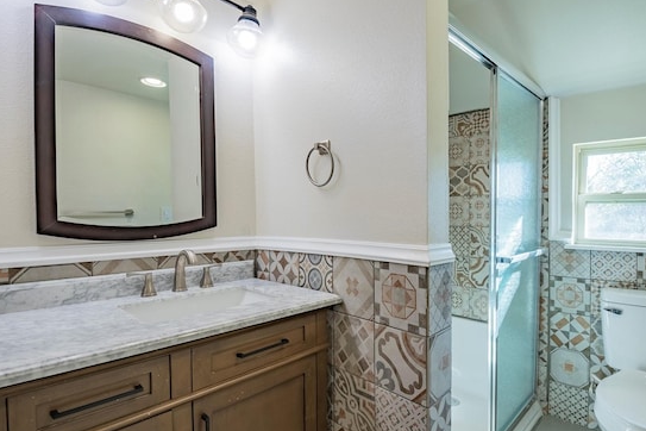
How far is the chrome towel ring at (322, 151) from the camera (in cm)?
134.2
